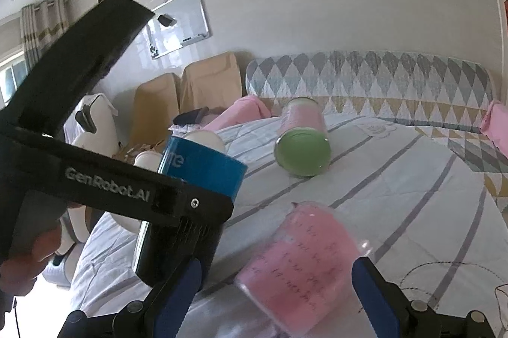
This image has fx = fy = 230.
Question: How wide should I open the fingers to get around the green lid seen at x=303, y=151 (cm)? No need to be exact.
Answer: around 6 cm

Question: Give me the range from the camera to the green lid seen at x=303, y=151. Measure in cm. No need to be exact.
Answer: around 25 cm

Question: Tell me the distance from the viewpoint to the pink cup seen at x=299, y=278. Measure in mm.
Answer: around 113 mm

